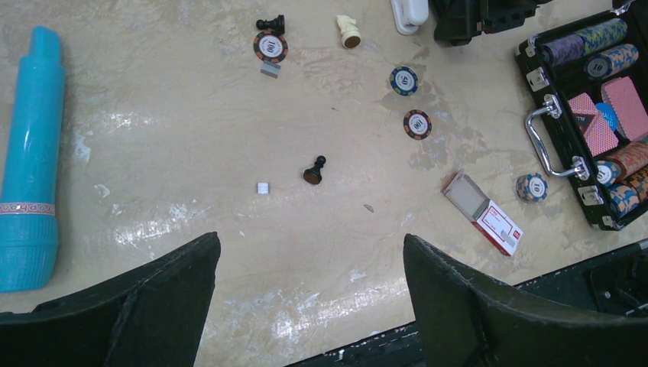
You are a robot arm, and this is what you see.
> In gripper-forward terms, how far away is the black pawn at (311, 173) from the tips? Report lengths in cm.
16.6 cm
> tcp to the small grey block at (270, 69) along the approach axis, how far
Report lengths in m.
0.268 m
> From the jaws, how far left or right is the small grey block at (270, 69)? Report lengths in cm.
Left: 5.8 cm
